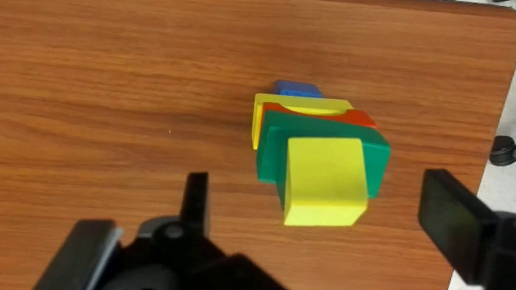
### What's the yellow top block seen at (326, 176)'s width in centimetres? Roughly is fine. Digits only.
3

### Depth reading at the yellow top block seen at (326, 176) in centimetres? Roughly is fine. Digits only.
17

